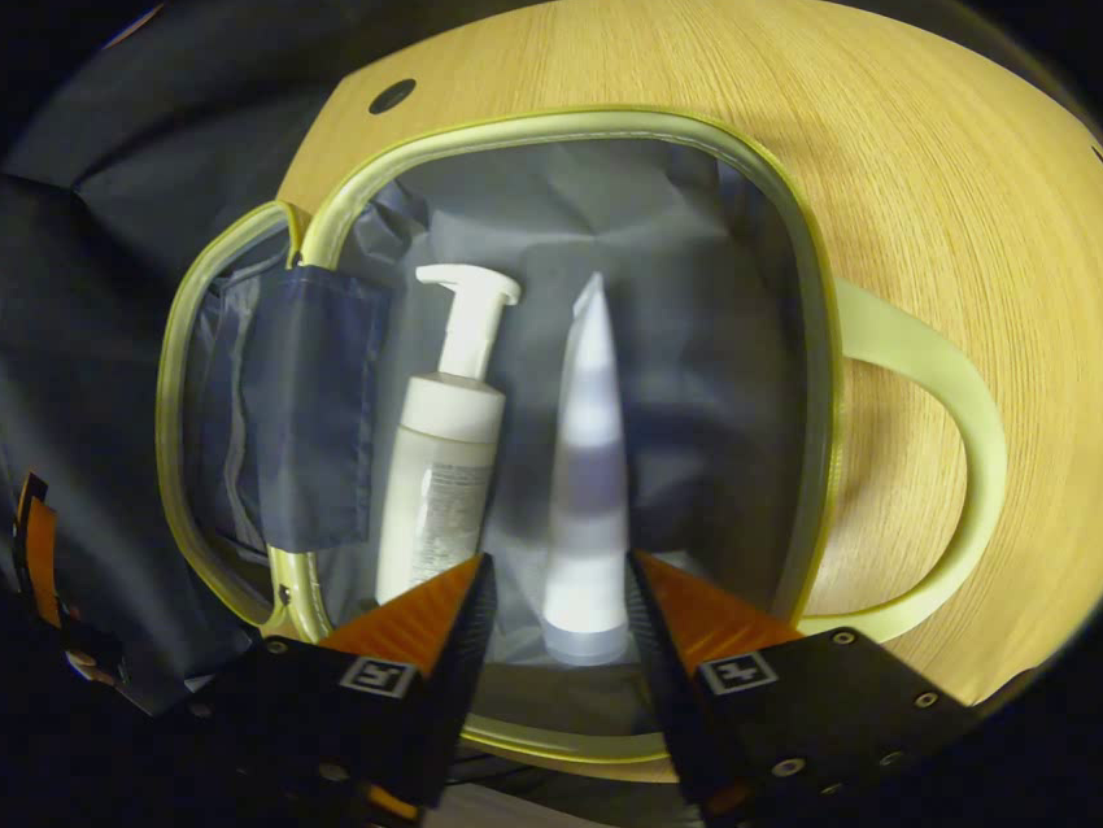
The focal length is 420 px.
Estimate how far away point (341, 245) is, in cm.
18.3
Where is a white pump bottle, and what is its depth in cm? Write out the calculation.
Pixel: (452, 405)
Opposite edges: (397, 430), (496, 444)
Apparent size = √((496 - 397)² + (444 - 430)²) = 100 px
True size ≈ 4.3 cm
Depth = focal length × true size / apparent size = 420 × 4.3 / 100 = 18.1 cm
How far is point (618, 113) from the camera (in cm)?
12.2
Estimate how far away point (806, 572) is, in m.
0.092
